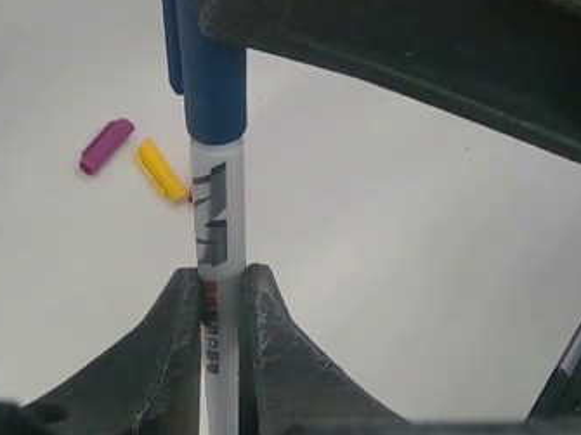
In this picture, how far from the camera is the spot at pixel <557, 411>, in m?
It's roughly 0.516 m from the lens.
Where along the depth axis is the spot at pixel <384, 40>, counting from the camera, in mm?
Approximately 107 mm.
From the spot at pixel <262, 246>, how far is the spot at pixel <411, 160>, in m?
That's roughly 0.168 m.
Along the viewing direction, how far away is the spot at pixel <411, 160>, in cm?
I'd estimate 54.0 cm.
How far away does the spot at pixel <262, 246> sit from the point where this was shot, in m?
Depth: 0.435 m.
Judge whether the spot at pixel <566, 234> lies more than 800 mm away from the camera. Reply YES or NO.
NO
